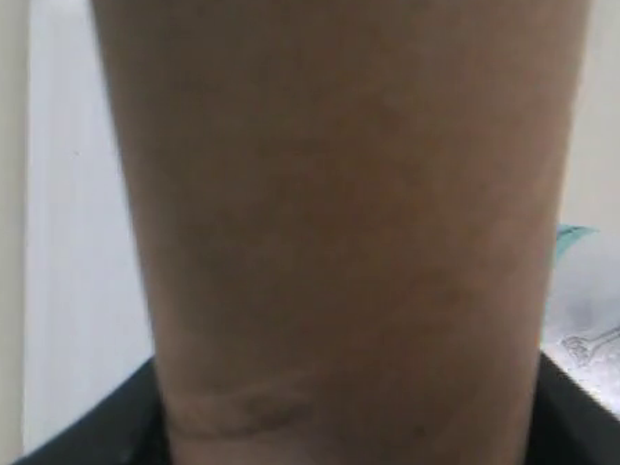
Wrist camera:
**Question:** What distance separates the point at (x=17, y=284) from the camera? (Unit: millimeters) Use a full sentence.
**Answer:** In camera coordinates, the point at (x=17, y=284) has a depth of 275 millimeters.

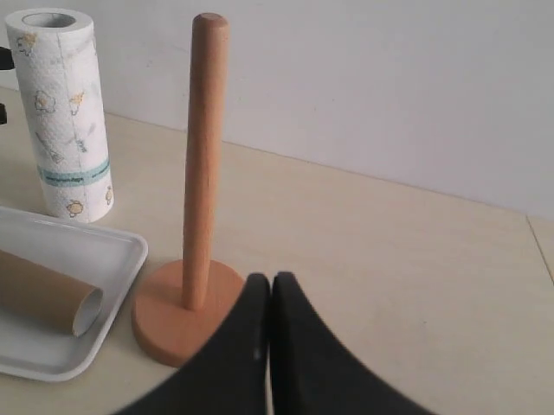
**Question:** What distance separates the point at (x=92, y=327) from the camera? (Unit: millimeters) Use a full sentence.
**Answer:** In camera coordinates, the point at (x=92, y=327) has a depth of 440 millimeters.

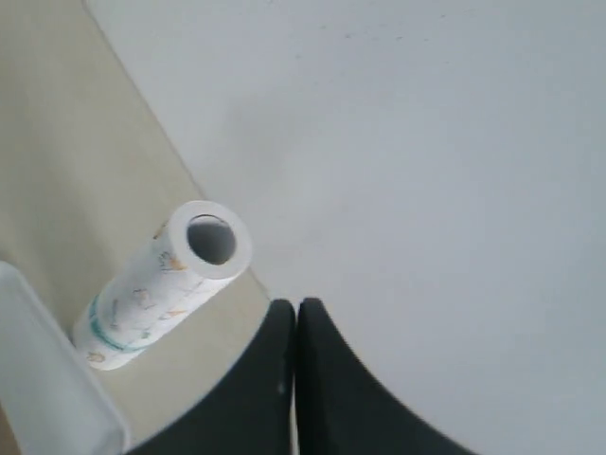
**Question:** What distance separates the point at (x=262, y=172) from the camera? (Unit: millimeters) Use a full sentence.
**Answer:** In camera coordinates, the point at (x=262, y=172) has a depth of 671 millimeters.

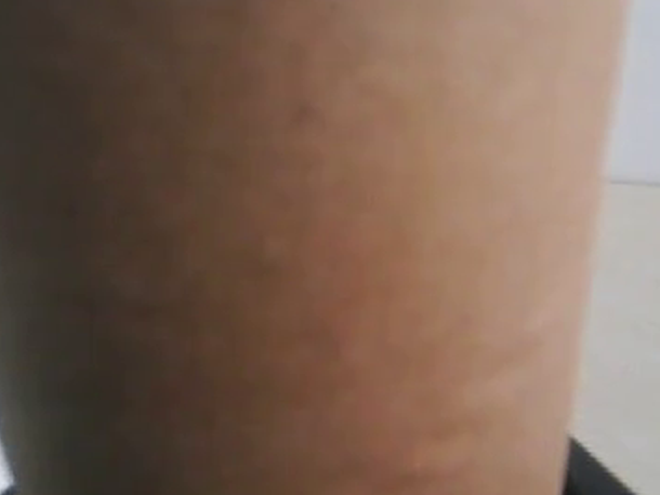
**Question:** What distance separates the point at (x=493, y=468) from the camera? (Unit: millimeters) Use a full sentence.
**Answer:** In camera coordinates, the point at (x=493, y=468) has a depth of 74 millimeters.

